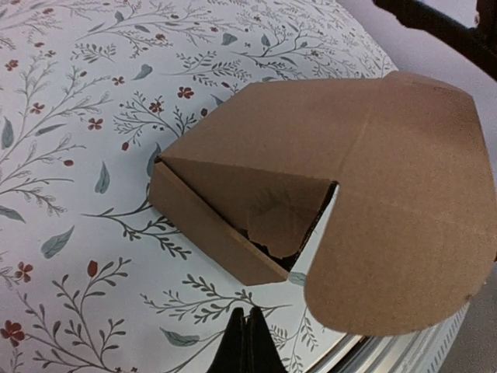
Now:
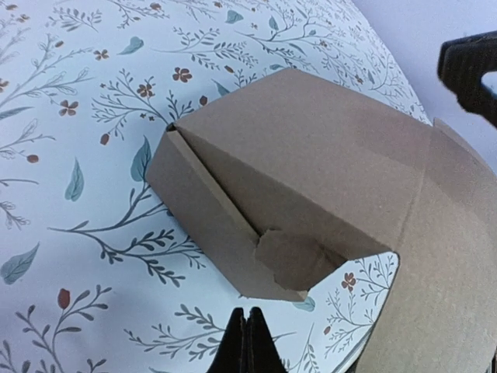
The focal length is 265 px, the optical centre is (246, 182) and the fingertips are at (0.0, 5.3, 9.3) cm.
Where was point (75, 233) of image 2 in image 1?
[103, 217]
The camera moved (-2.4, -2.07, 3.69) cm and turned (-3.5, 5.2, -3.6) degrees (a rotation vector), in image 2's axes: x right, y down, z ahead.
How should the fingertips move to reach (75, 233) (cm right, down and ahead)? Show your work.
Match in image 1: (103, 217)
Lens distortion: too large to triangulate
Depth ≈ 12.8 cm
Right of the camera ≈ -9.7 cm
Down from the camera ≈ 2.9 cm
Offset = (right, down, depth) - fingertips = (-9.7, 2.9, 12.8) - (0.0, 5.3, 9.3) = (-9.7, -2.4, 3.5) cm
Would the fingertips close on that exact spot? no
